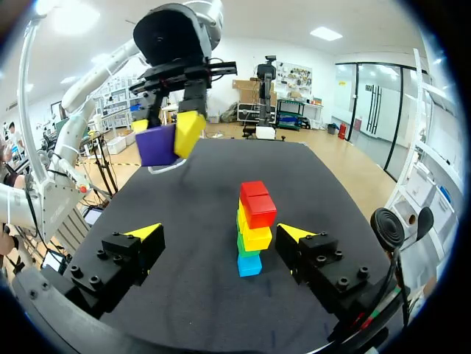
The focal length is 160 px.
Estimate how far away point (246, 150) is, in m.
0.604
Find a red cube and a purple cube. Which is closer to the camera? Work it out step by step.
Red cube: pixel (260, 209), depth ≈ 17.2 cm
Purple cube: pixel (156, 141), depth ≈ 11.0 cm
Comparison: 11.0 < 17.2
Answer: purple cube
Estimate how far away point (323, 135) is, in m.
3.442
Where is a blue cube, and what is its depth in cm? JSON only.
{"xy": [249, 265], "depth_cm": 19.3}
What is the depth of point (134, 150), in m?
2.547
